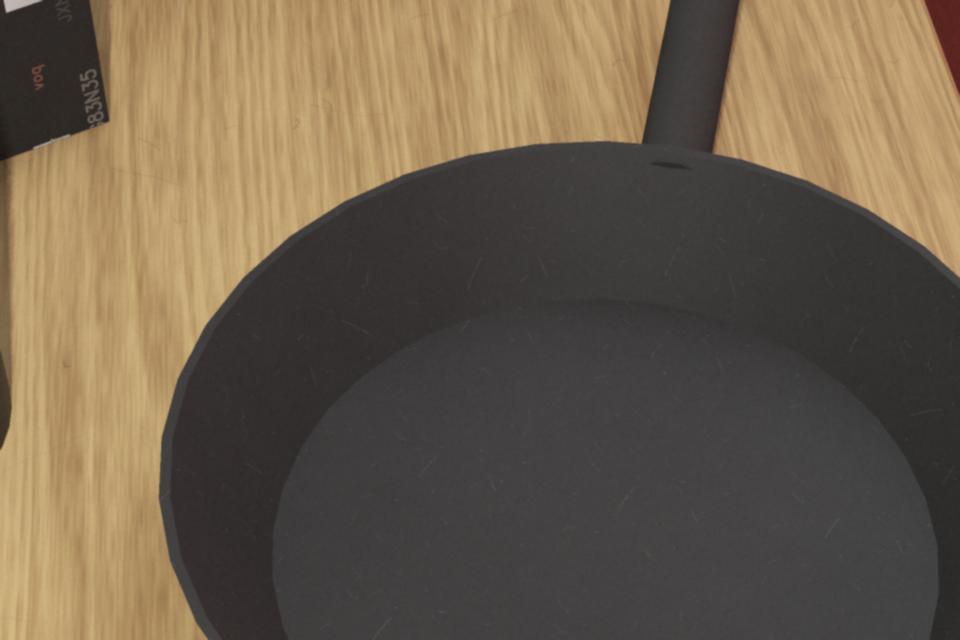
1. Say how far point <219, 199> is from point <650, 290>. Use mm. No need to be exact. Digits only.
145
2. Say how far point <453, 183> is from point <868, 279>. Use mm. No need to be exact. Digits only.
126
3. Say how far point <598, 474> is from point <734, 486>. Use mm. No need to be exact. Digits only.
39
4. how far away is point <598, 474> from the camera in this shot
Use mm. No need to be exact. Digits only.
651
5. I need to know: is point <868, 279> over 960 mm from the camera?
no
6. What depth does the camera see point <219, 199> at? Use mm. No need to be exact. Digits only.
735
